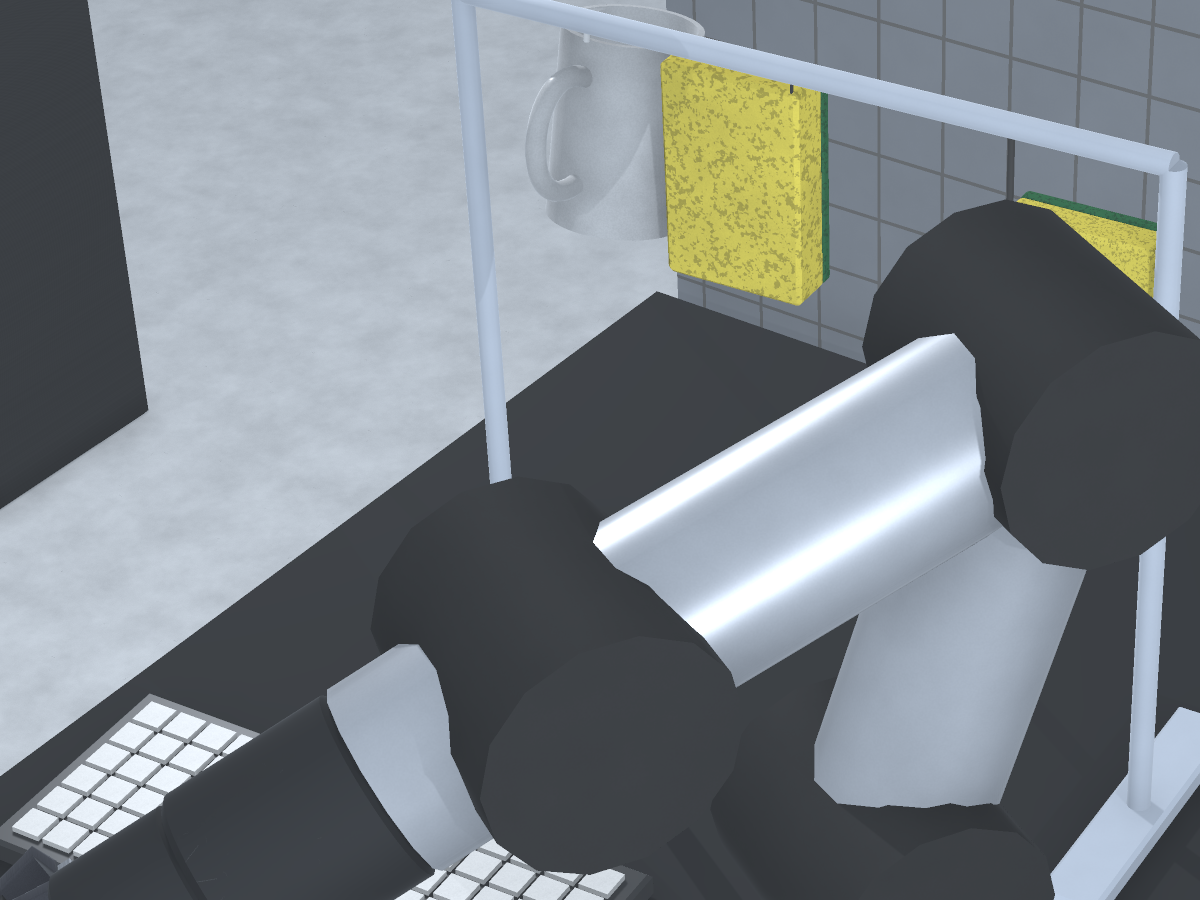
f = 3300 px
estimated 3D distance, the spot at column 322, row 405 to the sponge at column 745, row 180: 2.08 m
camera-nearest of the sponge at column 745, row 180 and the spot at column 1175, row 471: The spot at column 1175, row 471
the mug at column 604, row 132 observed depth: 1.55 m
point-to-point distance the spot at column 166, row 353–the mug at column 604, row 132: 2.18 m
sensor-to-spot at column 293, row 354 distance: 3.66 m
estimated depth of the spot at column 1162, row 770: 1.61 m
